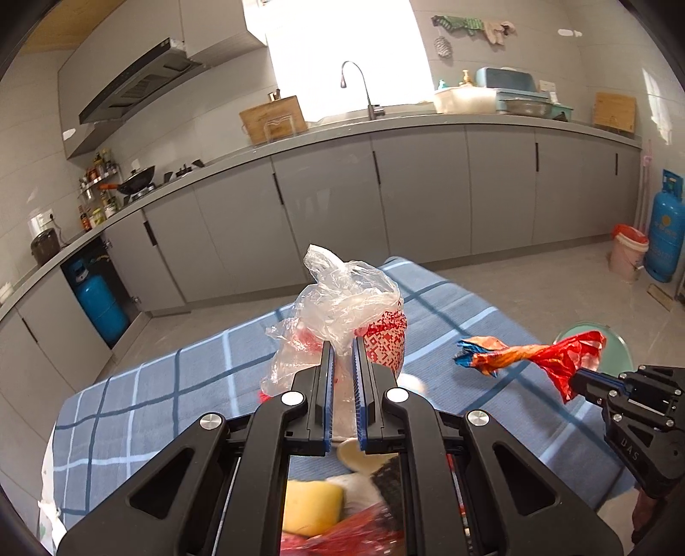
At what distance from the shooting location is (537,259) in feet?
3.910

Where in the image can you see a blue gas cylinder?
(665, 230)

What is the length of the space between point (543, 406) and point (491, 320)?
6.20 inches

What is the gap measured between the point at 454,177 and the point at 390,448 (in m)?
1.212

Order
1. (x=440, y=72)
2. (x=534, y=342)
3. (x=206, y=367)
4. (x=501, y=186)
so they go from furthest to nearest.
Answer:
1. (x=440, y=72)
2. (x=501, y=186)
3. (x=206, y=367)
4. (x=534, y=342)

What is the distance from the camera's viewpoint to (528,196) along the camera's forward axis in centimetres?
104.8

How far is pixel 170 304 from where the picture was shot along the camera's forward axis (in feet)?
4.841

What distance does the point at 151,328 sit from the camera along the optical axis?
148.4 cm

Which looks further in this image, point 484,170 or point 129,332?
point 129,332

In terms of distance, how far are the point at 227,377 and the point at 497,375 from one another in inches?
14.49

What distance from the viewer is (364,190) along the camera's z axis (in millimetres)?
1100

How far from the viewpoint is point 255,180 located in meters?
1.079

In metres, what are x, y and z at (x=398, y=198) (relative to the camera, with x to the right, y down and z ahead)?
(0.260, -0.365, 1.111)

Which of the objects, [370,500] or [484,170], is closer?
[370,500]

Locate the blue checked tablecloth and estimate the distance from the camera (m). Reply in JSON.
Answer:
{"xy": [171, 384], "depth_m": 0.352}

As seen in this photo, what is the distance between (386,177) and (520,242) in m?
0.831

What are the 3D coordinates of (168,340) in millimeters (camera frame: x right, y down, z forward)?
(-1035, 363, 1336)

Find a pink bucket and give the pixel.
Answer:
[627, 252]

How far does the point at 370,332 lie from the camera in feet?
0.423

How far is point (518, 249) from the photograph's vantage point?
1218 mm
